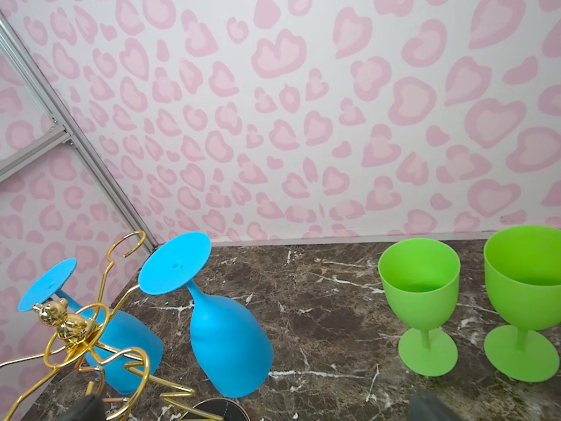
<question>Suppose the green cup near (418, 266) gets towed away from the thin blue disc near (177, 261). Which side of the green cup is at the back, left or right?</question>
<answer>left</answer>
<question>Would the green cup survive a crop that discards the left half of the image?</question>
<answer>yes</answer>
<question>Suppose a fan blew on the thin blue disc from the side that faces away from the centre of the picture. Which way would it get pushed, left or right?</question>
<answer>right</answer>
